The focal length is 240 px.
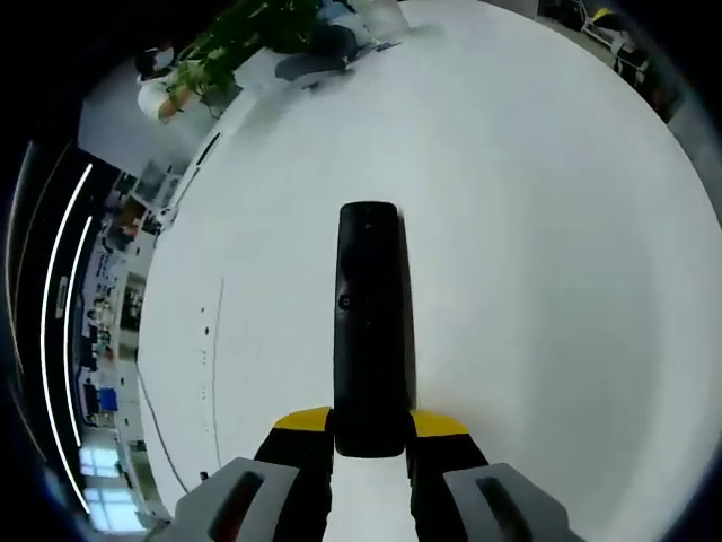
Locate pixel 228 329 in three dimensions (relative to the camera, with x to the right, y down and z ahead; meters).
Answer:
(-0.151, 0.043, 0.215)

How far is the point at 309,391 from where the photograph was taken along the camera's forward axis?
0.16 m

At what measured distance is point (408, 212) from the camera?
157 millimetres

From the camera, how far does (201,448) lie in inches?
8.23

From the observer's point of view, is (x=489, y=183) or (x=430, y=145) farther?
(x=430, y=145)

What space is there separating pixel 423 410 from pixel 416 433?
4.6 cm

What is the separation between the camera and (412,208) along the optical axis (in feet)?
0.51

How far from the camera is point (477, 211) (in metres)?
0.14

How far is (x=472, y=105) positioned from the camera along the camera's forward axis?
0.510ft

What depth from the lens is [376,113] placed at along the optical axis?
0.658 feet

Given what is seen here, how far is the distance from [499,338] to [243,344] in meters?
0.21

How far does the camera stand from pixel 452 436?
75 mm

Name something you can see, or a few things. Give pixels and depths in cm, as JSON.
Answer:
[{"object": "remote", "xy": [369, 322], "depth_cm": 12.3}, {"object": "white table", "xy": [542, 226], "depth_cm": 11.6}]

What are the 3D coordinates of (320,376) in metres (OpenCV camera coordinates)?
(-0.036, 0.062, 0.156)

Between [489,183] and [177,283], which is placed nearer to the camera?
[489,183]

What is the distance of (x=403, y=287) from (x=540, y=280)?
8.4cm

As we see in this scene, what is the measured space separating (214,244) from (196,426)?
257 mm

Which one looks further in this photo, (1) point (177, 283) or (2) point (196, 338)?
(1) point (177, 283)
